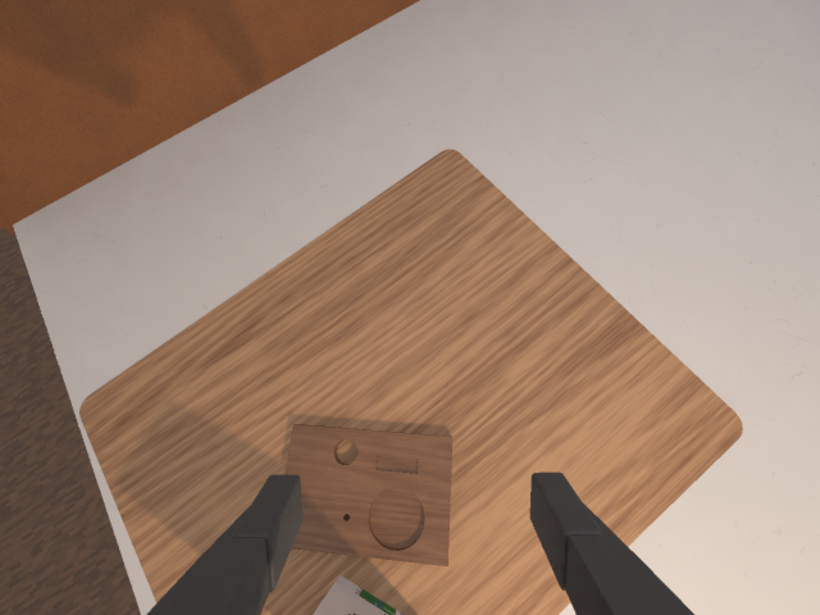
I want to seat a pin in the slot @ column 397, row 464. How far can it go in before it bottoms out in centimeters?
0.3 cm
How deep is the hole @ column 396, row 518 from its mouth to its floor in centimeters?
0.6 cm
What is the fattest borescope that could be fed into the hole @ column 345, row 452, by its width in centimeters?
2.4 cm
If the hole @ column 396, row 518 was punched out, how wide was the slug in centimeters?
5.2 cm
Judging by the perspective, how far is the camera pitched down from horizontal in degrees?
71 degrees
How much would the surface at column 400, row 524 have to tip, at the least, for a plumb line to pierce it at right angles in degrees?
0 degrees
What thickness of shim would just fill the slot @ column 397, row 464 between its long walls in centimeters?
1.3 cm
